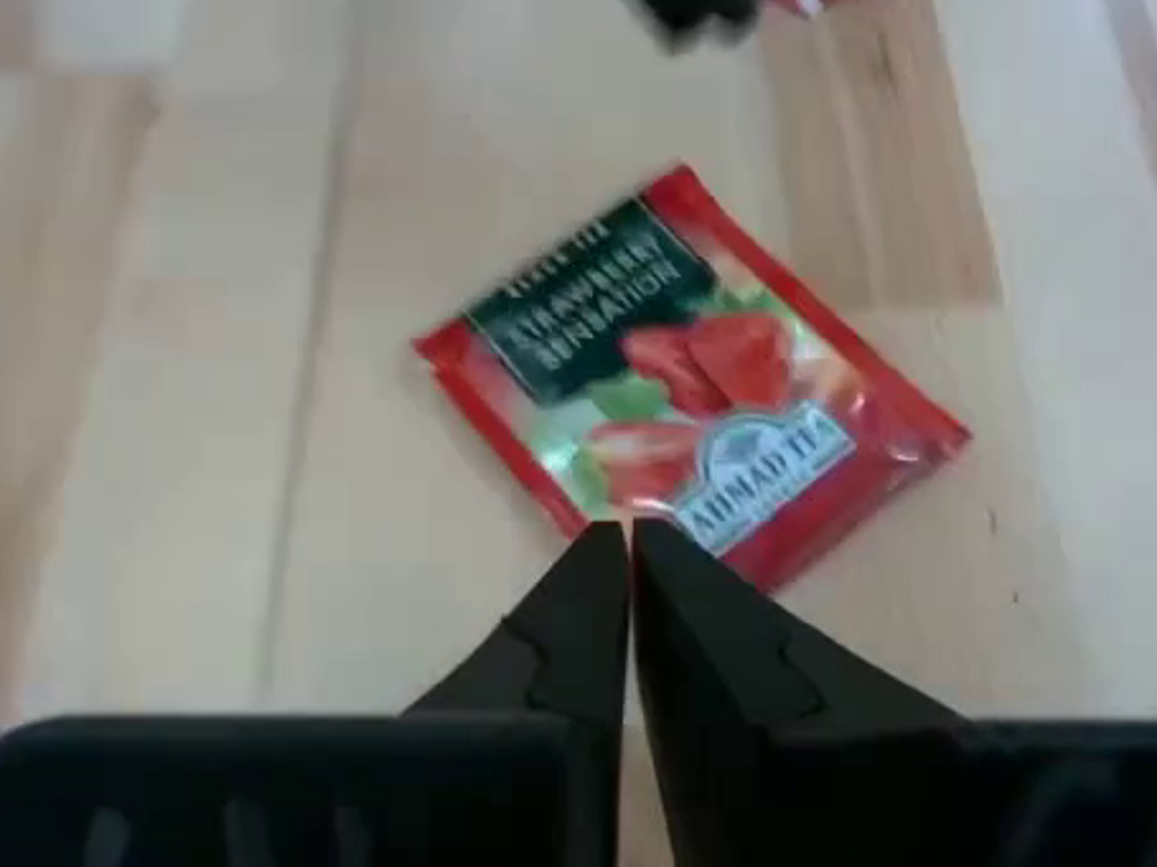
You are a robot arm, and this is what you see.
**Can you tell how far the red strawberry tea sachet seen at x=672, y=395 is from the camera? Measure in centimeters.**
14.8 cm.

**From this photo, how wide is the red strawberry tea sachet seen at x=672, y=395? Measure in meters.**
0.075 m.

